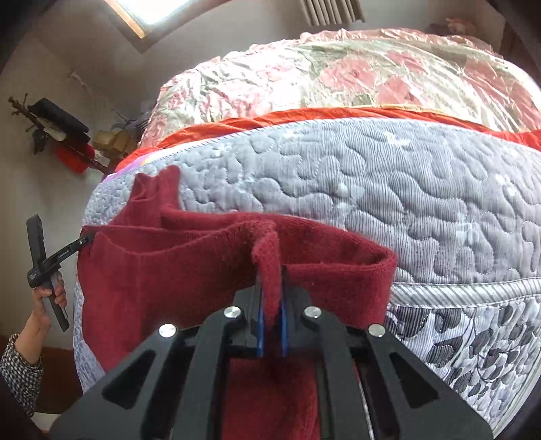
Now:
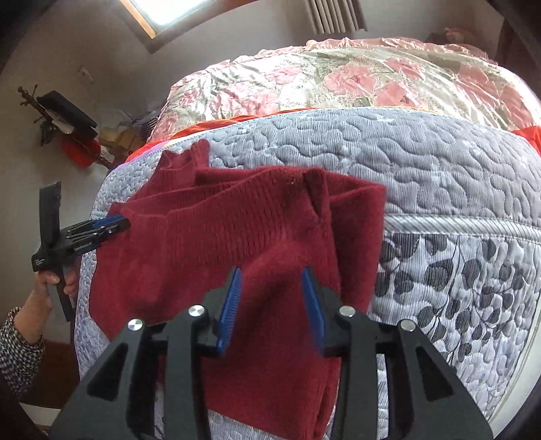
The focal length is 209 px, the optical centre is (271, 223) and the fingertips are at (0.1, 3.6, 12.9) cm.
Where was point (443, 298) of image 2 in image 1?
[444, 371]
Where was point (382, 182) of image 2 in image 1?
[390, 240]
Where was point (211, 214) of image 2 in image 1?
[178, 266]
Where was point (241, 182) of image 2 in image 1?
[207, 236]
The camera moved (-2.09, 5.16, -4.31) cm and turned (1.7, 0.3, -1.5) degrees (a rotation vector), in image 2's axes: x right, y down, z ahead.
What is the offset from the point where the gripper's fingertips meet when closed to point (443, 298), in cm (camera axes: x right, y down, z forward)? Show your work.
In image 1: (444, 371)
Lens distortion: too large to triangulate
Depth ~ 12.0 cm
Right of the camera ~ 14.2 cm
Down from the camera ~ 6.1 cm
From the fingertips = (right, down, depth) - fingertips = (14.2, 6.1, 12.0) - (0.1, 3.6, 12.9) = (14.1, 2.5, -0.9) cm
Between the fingers? no
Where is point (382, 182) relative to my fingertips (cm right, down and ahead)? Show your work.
In image 1: (390, 240)
Lens distortion: too large to triangulate
Depth ~ 16.1 cm
Right of the camera ~ 9.7 cm
Down from the camera ~ -3.6 cm
From the fingertips = (right, down, depth) - fingertips = (9.7, -3.6, 16.1) - (0.1, 3.6, 12.9) = (9.6, -7.2, 3.2) cm
Between the fingers? no
